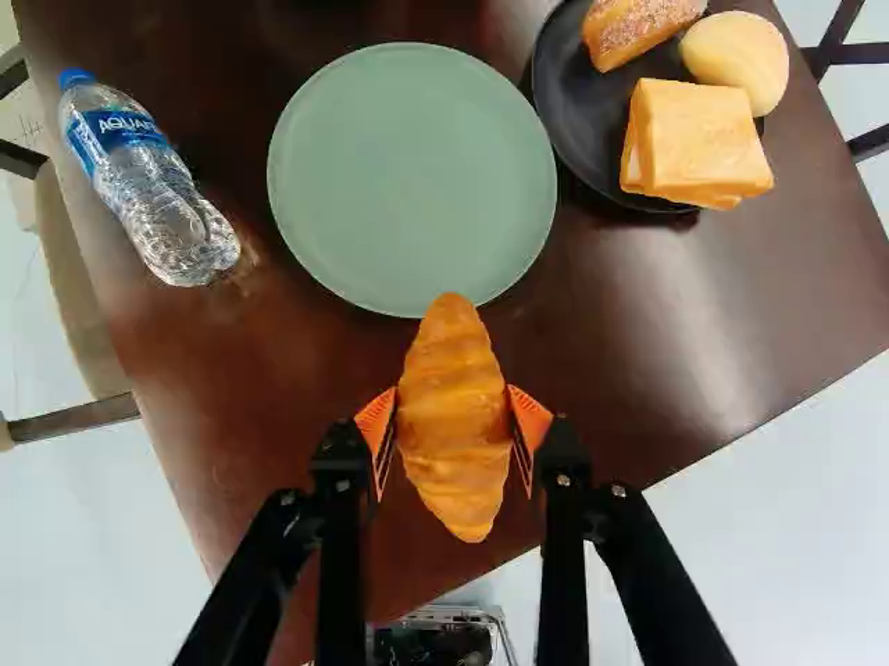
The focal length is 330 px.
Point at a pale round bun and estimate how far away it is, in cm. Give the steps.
Pixel: (736, 49)
Edge pixels: (693, 26), (787, 84)
Span in the image = √((787 − 693)² + (84 − 26)²) = 110 px
Actual span ≈ 10.4 cm
Depth = focal length × actual span ÷ span in the image = 330 × 10.4 ÷ 110 = 31.2 cm
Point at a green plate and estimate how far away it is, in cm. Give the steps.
Pixel: (411, 167)
Edge pixels: (273, 208), (550, 148)
Span in the image = √((550 − 273)² + (208 − 148)²) = 283 px
Actual span ≈ 25.3 cm
Depth = focal length × actual span ÷ span in the image = 330 × 25.3 ÷ 283 = 29.5 cm
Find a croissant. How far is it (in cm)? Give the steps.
Pixel: (454, 444)
Edge pixels: (454, 294), (454, 533)
Span in the image = 533 − 294 = 239 px
Actual span ≈ 13.2 cm
Depth = focal length × actual span ÷ span in the image = 330 × 13.2 ÷ 239 = 18.2 cm
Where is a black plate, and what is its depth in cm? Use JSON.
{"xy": [581, 103], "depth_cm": 33.1}
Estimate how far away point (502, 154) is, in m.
0.314
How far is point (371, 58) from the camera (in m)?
0.300
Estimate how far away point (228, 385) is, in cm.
28.6
